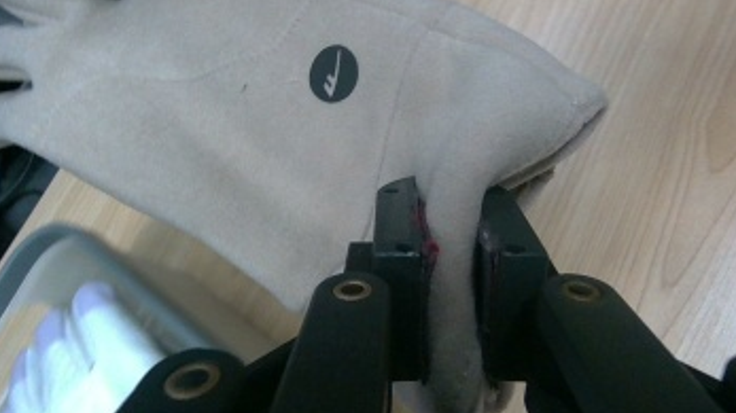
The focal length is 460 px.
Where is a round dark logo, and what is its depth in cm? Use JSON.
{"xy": [336, 68], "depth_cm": 13.2}
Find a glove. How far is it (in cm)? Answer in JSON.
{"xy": [276, 83], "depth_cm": 13.5}
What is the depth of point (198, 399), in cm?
5.3
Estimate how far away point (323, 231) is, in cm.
11.9
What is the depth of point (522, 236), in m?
0.080
